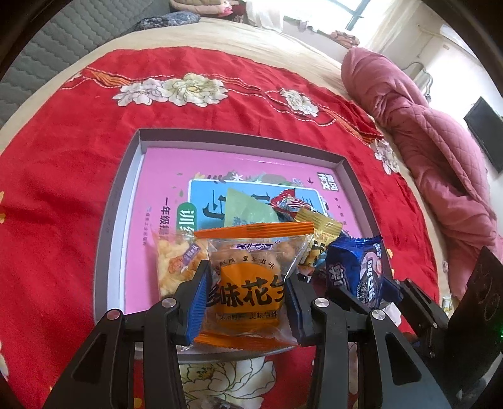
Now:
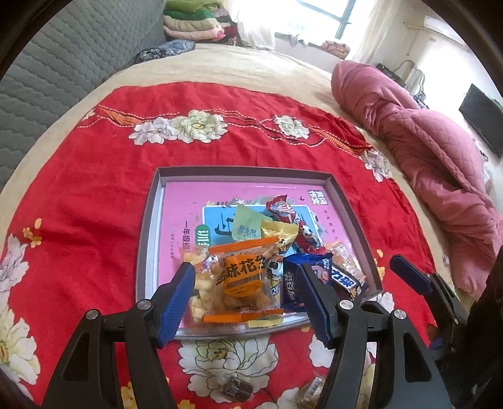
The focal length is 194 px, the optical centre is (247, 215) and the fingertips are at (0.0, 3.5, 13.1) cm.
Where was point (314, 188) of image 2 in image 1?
[324, 170]
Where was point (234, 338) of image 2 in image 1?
[222, 356]
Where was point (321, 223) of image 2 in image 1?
[331, 212]
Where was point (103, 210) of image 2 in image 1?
[68, 180]
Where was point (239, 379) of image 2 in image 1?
[228, 404]
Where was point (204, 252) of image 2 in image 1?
[187, 240]
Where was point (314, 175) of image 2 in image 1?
[325, 155]
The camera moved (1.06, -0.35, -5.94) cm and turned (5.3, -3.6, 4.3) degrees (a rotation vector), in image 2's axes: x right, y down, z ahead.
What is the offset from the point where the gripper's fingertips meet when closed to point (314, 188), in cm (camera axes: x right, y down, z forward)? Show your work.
Match in image 1: (324, 170)
Lens distortion: too large to triangulate
Estimated depth ~ 33.9 cm
Right of the camera ~ 12.2 cm
Down from the camera ~ -5.0 cm
From the fingertips = (right, down, depth) - fingertips = (12.2, -5.0, 33.9) - (0.0, 3.5, 13.1) = (12.2, -8.5, 20.8) cm
Between the fingers? no
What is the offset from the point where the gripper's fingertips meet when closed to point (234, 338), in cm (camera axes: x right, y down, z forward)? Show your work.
Match in image 1: (222, 356)
Lens distortion: too large to triangulate
Estimated depth ~ 17.7 cm
Right of the camera ~ -1.4 cm
Down from the camera ~ 13.1 cm
From the fingertips = (right, down, depth) - fingertips = (-1.4, 13.1, 17.7) - (0.0, 3.5, 13.1) = (-1.4, 9.6, 4.6) cm
Between the fingers? no
